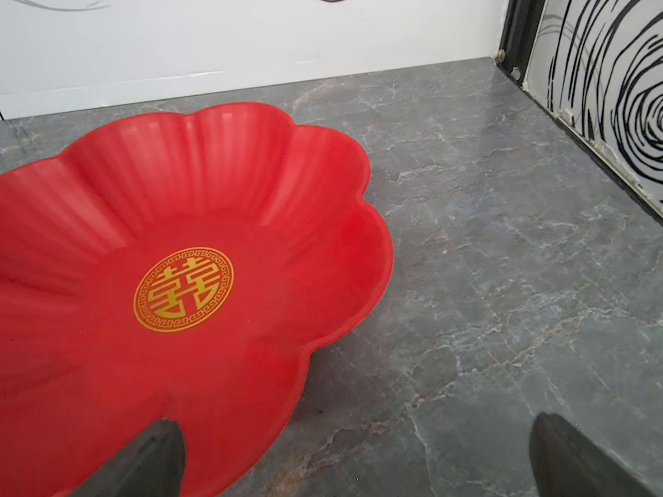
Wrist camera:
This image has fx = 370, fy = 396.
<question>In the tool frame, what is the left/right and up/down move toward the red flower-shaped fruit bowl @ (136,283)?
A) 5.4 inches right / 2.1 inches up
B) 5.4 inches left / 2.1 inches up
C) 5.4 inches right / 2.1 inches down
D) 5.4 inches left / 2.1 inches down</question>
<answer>D</answer>
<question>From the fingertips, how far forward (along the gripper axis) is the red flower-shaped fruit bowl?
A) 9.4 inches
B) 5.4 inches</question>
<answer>B</answer>
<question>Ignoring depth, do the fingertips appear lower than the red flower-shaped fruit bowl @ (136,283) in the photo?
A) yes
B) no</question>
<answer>A</answer>
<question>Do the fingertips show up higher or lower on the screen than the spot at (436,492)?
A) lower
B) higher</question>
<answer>B</answer>
